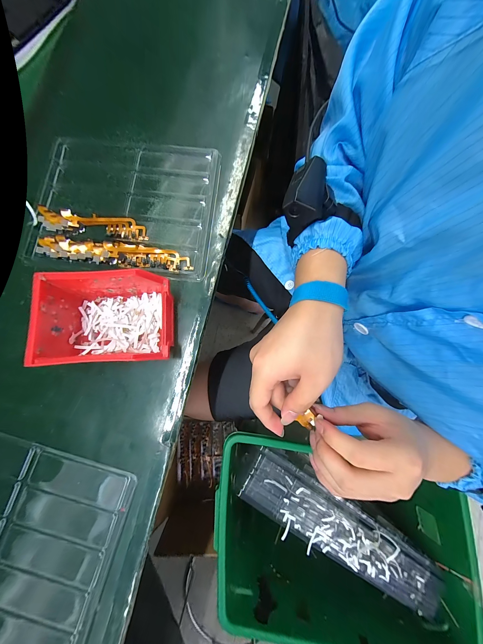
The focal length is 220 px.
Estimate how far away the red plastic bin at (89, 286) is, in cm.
28.3
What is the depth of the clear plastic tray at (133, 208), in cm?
34.8
